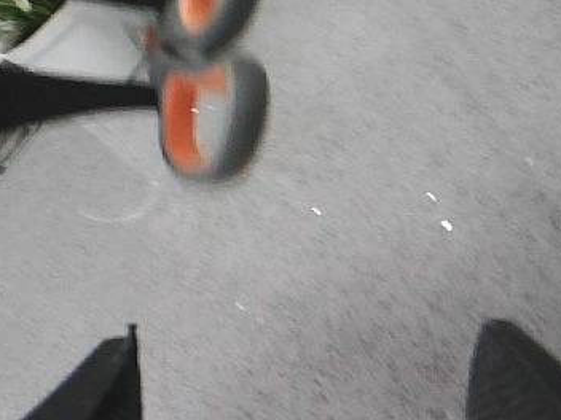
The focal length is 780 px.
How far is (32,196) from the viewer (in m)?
1.053

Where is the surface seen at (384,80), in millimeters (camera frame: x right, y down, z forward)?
(90, -112, 665)

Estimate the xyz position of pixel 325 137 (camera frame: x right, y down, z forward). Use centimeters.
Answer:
(3.9, -6.3, 66.9)

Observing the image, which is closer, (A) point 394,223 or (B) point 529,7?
(A) point 394,223

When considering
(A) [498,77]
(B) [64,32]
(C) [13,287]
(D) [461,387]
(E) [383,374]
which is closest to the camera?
(D) [461,387]

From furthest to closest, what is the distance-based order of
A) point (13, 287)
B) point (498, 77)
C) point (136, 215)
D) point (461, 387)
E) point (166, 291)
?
point (13, 287) → point (136, 215) → point (166, 291) → point (498, 77) → point (461, 387)

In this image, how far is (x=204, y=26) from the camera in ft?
0.721

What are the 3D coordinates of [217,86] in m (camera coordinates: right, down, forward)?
(-0.018, -0.035, 0.220)

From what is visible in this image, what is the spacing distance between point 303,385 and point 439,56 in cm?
29.6

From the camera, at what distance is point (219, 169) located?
0.717 ft

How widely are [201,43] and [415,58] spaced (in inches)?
18.14

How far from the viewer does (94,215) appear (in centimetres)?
88.1

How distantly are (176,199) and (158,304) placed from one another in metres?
0.135

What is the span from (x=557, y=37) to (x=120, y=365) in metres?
0.521

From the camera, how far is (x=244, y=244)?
0.647 m

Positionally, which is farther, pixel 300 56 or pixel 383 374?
pixel 300 56

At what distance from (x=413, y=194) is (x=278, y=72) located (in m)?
0.308

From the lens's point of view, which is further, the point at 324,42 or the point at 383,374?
the point at 324,42

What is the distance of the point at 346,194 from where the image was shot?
0.598 metres

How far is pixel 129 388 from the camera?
107 mm

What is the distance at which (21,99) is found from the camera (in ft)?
0.866

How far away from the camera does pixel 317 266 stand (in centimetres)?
56.7

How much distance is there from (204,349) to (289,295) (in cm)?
8.2
